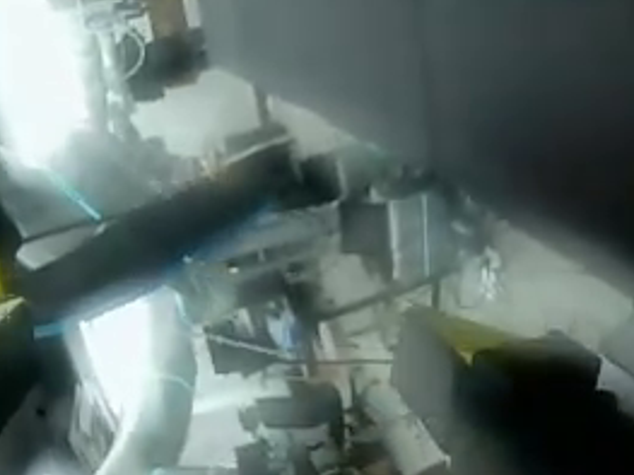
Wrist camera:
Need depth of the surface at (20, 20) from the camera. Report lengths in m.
3.638 metres
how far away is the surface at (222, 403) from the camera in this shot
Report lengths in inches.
188.2 inches
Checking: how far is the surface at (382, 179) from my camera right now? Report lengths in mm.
2263 millimetres
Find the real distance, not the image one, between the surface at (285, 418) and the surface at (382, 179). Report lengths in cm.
253.4 centimetres
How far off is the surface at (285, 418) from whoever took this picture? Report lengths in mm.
4025 millimetres
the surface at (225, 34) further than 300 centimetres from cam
no
